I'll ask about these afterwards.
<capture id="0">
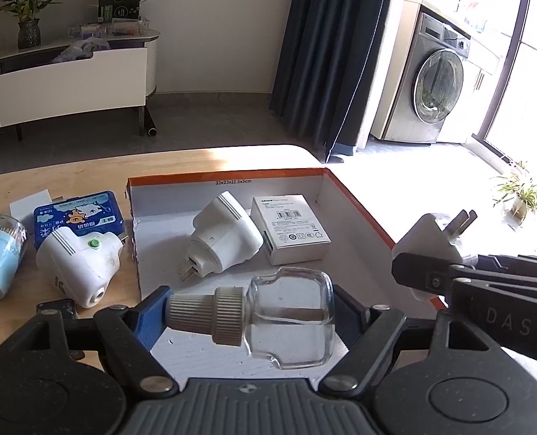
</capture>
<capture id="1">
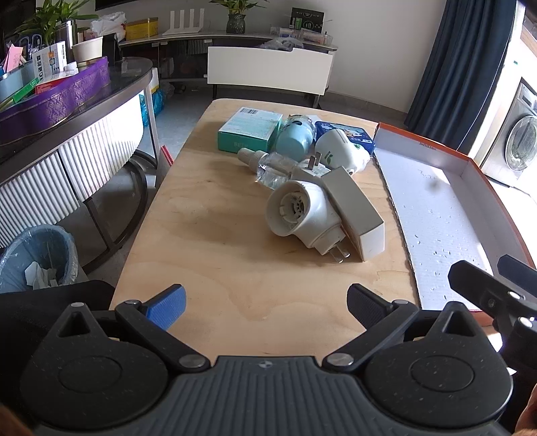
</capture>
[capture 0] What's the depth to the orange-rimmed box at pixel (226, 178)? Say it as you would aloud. three hundred seventeen millimetres
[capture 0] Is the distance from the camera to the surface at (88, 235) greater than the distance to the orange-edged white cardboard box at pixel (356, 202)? no
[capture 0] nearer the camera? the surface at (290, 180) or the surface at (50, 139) the surface at (290, 180)
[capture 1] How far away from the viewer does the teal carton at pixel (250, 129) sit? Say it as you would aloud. three hundred sixteen millimetres
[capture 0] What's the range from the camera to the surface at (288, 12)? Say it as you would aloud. one thousand three hundred eighty-one millimetres
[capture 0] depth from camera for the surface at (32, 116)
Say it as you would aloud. eight hundred forty-two millimetres
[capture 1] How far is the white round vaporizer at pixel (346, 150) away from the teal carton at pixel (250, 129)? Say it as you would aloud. one hundred twenty-eight millimetres
